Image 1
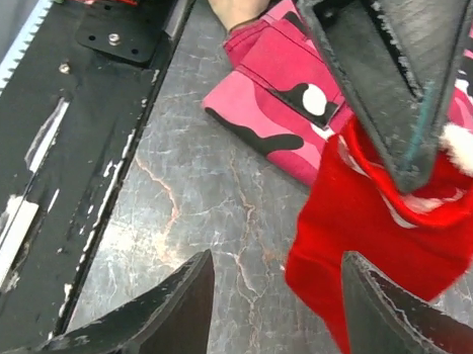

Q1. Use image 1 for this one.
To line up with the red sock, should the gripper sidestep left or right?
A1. right

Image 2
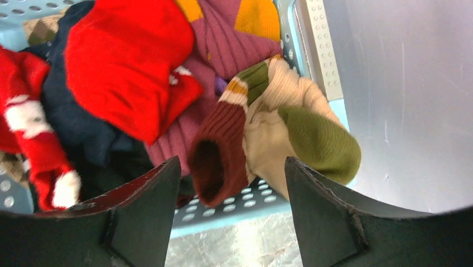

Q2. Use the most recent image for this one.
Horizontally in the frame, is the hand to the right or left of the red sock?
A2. right

